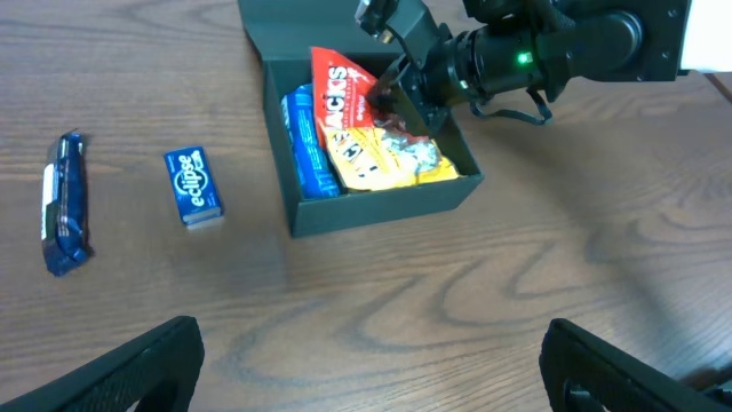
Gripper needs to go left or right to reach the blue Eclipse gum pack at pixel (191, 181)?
I'm going with left.
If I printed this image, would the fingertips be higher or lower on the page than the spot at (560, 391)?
In the image, the fingertips appear higher than the spot at (560, 391).
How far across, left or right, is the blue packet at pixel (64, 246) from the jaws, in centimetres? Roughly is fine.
About 26 cm to the left.
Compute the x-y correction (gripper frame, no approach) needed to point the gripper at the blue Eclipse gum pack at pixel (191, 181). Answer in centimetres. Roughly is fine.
The in-plane displacement from the gripper axis to the blue Eclipse gum pack at pixel (191, 181) amounts to 18 cm to the left and 7 cm down.
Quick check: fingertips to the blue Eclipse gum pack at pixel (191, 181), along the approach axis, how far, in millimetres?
I'd say 274 mm.
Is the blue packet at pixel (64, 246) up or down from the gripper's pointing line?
In the gripper's own frame, the vertical direction toward the blue packet at pixel (64, 246) is down.
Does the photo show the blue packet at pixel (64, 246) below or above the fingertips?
The blue packet at pixel (64, 246) appears above the fingertips in the photo.
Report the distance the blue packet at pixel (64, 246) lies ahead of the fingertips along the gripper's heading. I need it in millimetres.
The blue packet at pixel (64, 246) is 197 mm ahead.
